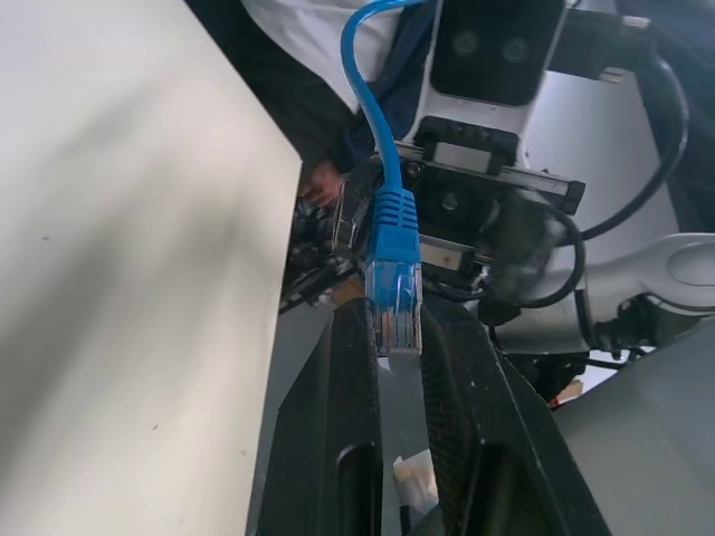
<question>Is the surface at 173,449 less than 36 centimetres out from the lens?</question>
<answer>Yep</answer>
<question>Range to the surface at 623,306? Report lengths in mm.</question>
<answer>277 millimetres</answer>
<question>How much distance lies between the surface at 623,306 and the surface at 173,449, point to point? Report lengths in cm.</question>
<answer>27.2 centimetres</answer>
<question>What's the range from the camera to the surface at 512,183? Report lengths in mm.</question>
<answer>165 millimetres</answer>
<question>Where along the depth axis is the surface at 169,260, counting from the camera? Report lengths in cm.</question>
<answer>26.9 centimetres</answer>
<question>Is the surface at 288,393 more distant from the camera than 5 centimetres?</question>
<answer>Yep</answer>
